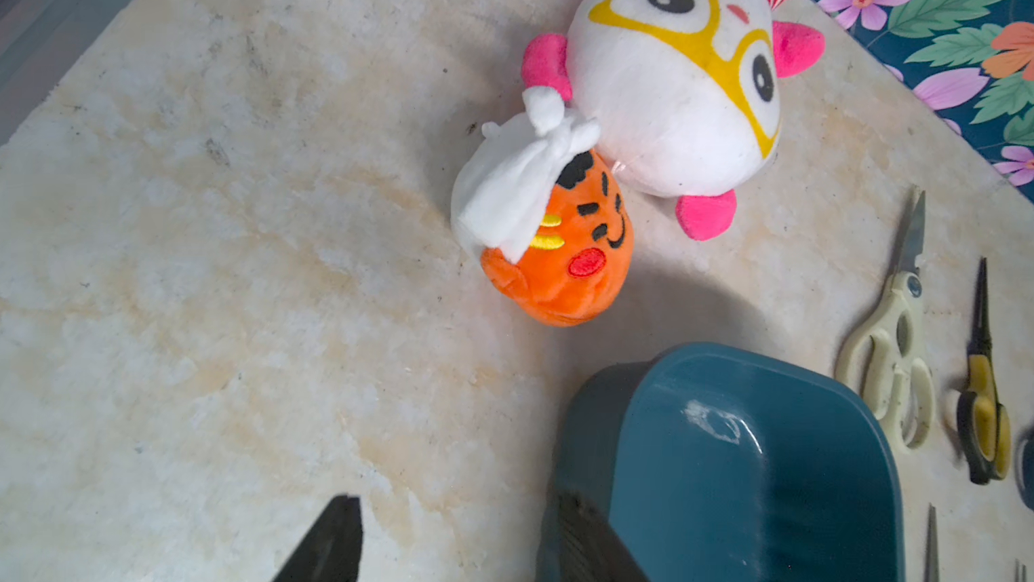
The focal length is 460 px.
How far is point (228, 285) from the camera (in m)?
0.200
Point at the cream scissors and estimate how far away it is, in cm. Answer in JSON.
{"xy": [883, 359], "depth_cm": 31.5}
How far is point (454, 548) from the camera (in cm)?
21.2
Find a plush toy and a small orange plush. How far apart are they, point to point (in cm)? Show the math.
Plush toy: at (540, 220), depth ≈ 18.8 cm
Small orange plush: at (567, 277), depth ≈ 19.4 cm
Offset in the image plane ≈ 2.6 cm
Depth offset = 19.4 − 18.8 = 0.6 cm
Straight-line distance = √(offset in the image plane² + depth offset²) = √(2.6² + 0.6²) = 2.7 cm
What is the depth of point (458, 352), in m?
0.228
